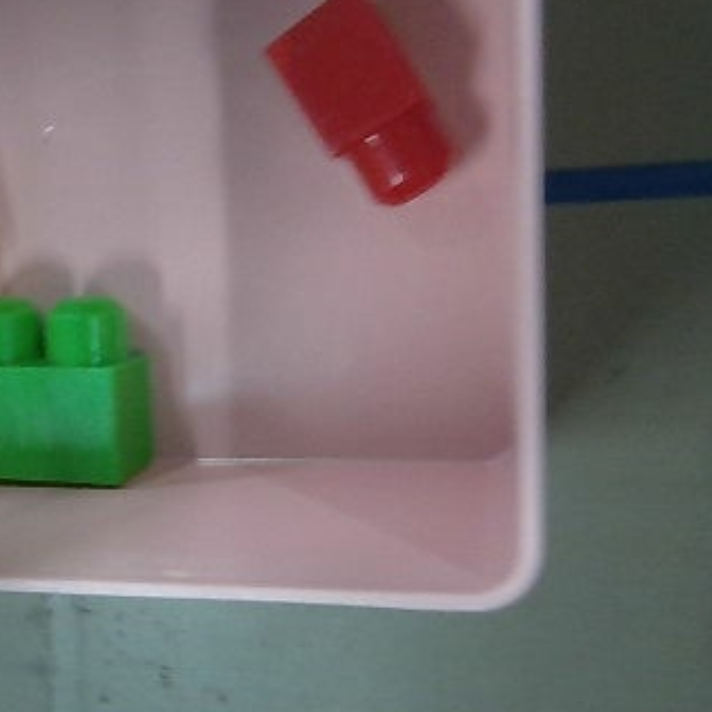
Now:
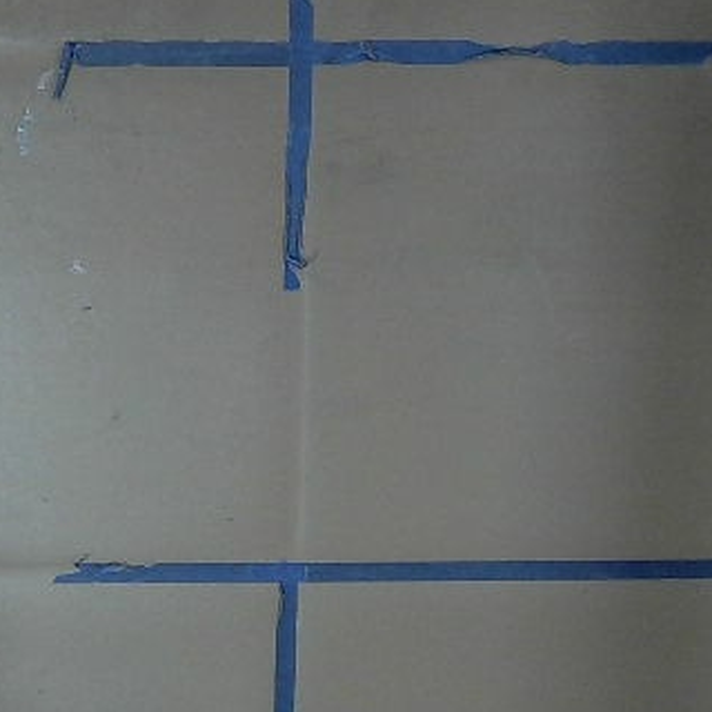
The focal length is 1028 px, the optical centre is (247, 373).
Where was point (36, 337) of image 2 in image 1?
out of view
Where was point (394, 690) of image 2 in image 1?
out of view
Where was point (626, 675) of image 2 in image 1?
out of view
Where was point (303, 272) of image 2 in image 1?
out of view
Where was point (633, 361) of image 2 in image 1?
out of view
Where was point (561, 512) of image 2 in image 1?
out of view
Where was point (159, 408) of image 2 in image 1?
out of view
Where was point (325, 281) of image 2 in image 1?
out of view
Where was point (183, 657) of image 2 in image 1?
out of view
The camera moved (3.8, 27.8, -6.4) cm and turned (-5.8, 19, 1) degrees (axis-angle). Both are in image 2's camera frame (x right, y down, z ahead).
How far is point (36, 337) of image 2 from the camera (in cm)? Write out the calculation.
In image 1: out of view, so can't triangulate
Depth ≈ 46.9 cm
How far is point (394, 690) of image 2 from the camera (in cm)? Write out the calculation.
In image 1: out of view, so can't triangulate
Depth ≈ 51.8 cm
